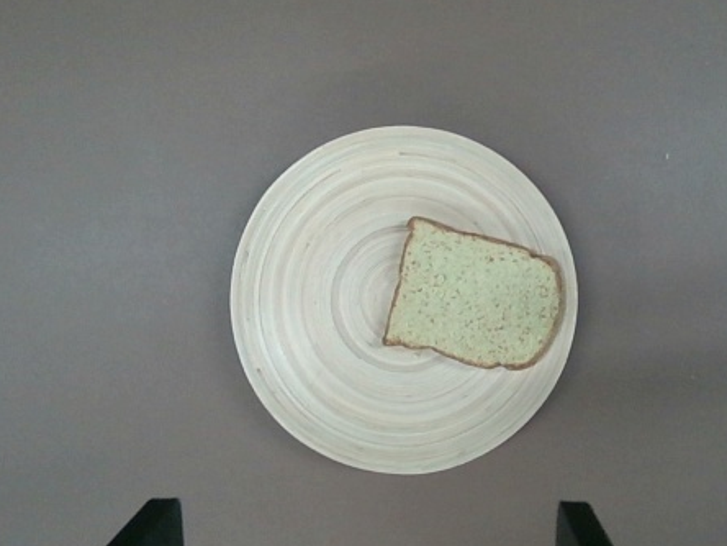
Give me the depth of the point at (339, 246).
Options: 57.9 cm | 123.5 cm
57.9 cm

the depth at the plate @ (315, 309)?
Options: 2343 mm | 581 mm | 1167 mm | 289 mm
581 mm

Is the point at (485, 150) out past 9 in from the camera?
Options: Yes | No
Yes

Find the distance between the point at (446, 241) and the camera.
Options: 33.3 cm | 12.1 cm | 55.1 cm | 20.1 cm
55.1 cm

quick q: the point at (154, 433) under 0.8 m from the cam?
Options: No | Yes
Yes

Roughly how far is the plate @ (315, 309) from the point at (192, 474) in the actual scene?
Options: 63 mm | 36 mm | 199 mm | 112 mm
199 mm

